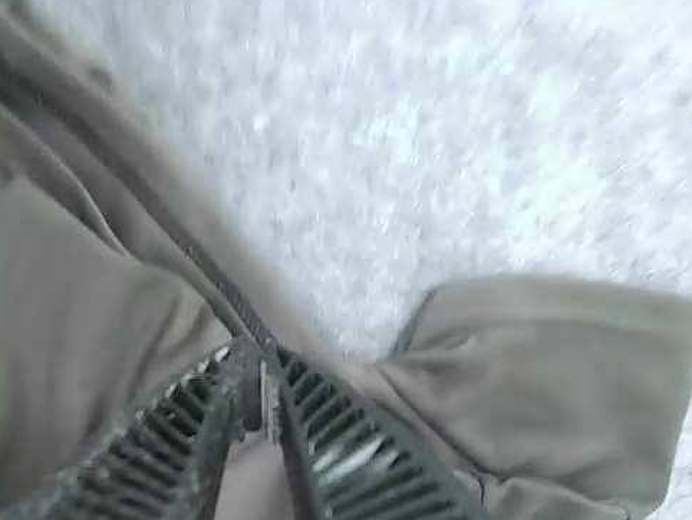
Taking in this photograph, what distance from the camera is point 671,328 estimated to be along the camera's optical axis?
26.2cm

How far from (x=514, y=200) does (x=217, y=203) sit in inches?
4.10

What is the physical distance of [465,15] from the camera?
216mm

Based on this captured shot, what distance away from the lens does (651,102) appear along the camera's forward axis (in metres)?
0.24

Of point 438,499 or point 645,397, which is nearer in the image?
point 438,499

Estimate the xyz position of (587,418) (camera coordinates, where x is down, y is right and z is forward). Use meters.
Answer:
(0.062, 0.095, 0.264)

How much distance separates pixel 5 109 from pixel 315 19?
0.319 feet

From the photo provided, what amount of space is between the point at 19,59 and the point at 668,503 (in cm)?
29.7

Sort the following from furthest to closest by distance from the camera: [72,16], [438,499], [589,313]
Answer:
[589,313], [72,16], [438,499]

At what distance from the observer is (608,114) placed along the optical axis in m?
0.23

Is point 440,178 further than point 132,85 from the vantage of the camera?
Yes

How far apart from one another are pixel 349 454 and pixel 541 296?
166mm

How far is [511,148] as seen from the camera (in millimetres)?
230

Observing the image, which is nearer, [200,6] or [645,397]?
[200,6]

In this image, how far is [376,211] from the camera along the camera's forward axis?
0.736 feet

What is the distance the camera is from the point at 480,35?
0.22 metres

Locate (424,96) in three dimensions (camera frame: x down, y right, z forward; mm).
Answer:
(-54, 26, 219)

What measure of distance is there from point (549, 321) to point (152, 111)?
0.16m

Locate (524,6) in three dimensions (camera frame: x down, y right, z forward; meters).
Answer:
(-0.082, 0.058, 0.220)

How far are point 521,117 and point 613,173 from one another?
0.04m

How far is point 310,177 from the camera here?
216 millimetres

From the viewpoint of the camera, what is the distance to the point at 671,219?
9.89 inches

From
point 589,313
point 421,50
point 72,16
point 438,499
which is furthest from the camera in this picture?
point 589,313
